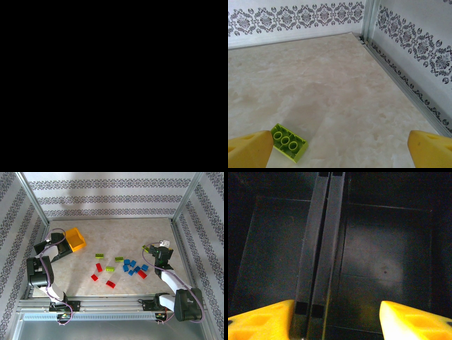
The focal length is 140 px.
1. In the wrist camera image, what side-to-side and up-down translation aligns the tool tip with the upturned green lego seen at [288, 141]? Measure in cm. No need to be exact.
left 8 / down 10
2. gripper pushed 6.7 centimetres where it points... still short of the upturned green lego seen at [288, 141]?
yes
